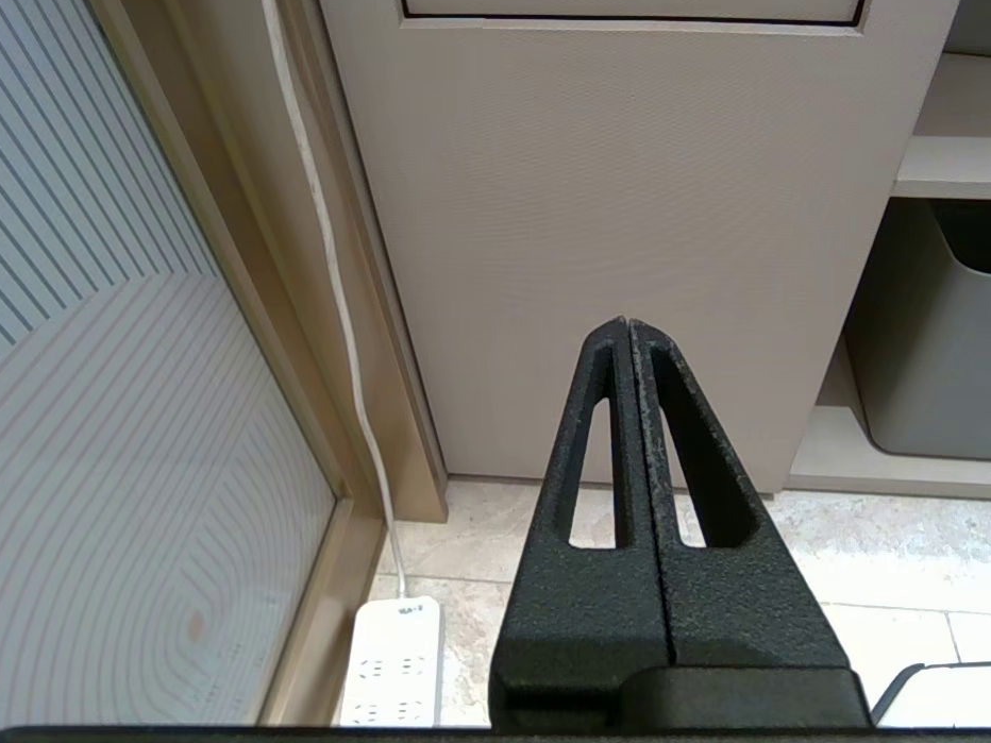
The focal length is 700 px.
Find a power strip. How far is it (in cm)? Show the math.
Position in the image: (390, 691)
Opposite edges: (350, 660), (441, 664)
Apparent size = sqrt((441 - 350)^2 + (664 - 660)^2) = 91 px
True size: about 9.3 cm
Depth = focal length * true size / apparent size = 700 * 9.3 / 91 = 71.5 cm
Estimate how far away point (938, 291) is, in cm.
66.4
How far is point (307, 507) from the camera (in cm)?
67.5
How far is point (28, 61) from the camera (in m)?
0.340
